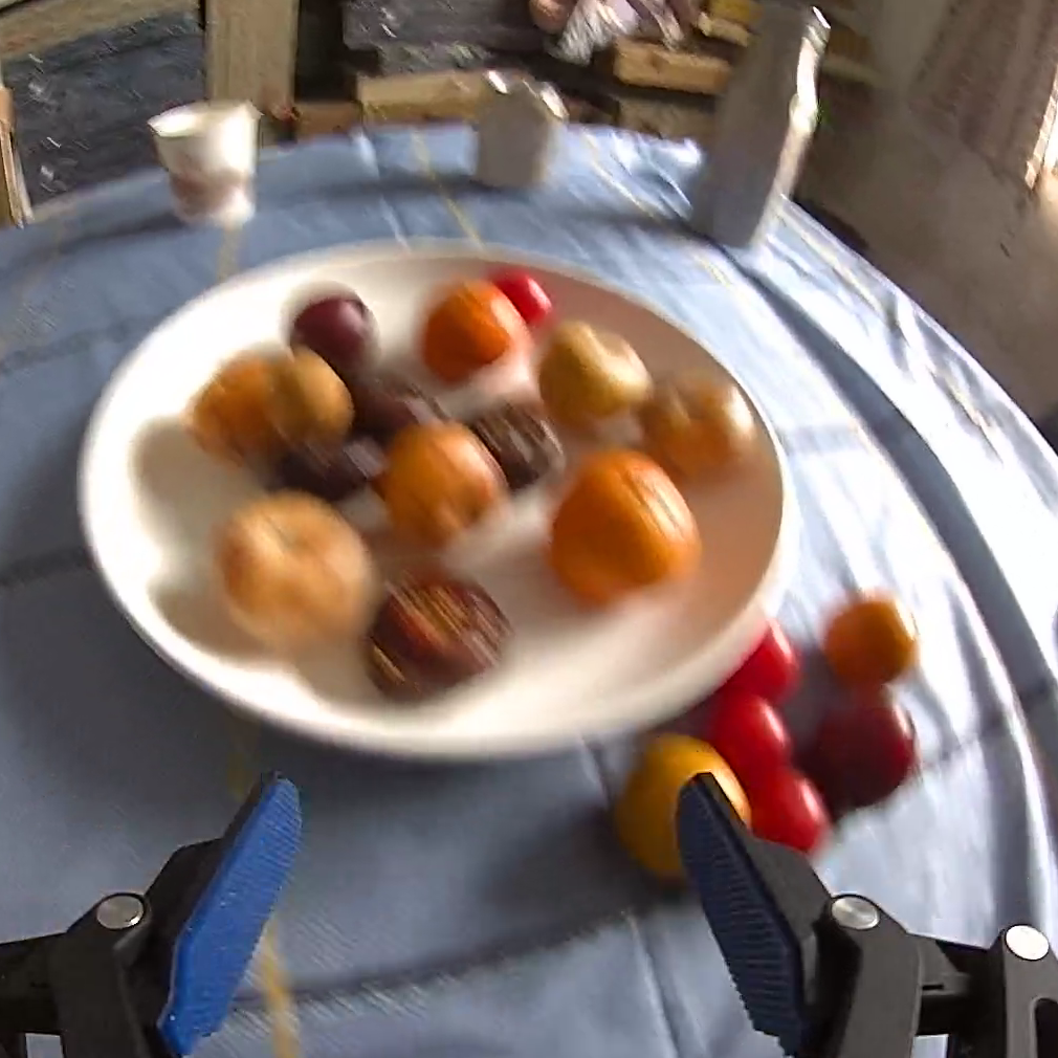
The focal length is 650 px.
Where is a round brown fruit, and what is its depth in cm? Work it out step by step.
Pixel: (294, 567)
Endpoints: (223, 590), (367, 549)
Size in the image = √((367 − 223)² + (590 − 549)²) = 150 px
Real size ≈ 4.2 cm
Depth = focal length × real size ÷ size in the image = 650 × 4.2 ÷ 150 = 18.2 cm
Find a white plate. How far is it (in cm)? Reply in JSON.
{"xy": [579, 675], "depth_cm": 19.1}
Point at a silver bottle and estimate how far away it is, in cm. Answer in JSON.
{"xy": [766, 112], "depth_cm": 30.6}
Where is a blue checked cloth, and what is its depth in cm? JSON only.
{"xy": [550, 1039], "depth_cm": 14.7}
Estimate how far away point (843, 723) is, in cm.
17.5
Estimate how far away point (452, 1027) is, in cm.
14.7
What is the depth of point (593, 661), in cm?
19.5
